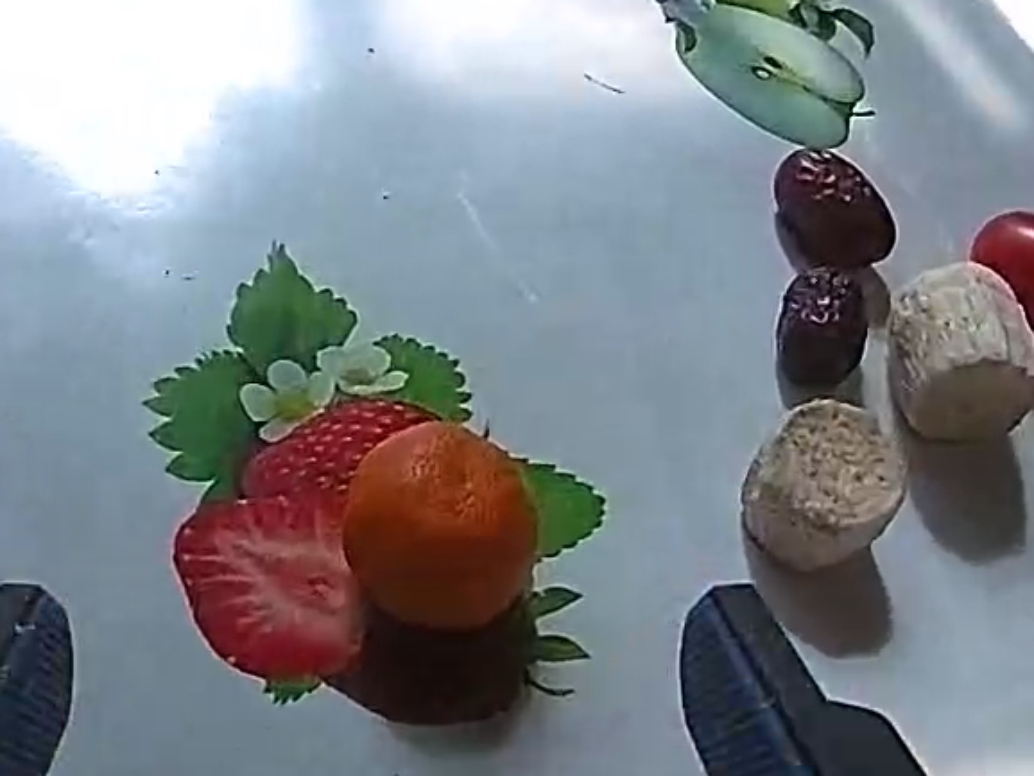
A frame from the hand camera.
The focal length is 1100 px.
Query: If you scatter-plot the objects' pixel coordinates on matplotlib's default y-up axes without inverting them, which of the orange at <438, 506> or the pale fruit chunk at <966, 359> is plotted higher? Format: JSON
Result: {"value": "the orange"}
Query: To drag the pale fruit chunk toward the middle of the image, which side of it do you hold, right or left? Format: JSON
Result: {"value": "left"}
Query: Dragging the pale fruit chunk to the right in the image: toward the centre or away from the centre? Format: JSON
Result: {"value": "away from the centre"}
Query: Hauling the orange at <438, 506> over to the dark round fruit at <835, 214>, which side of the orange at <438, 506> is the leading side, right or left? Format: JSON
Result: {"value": "right"}
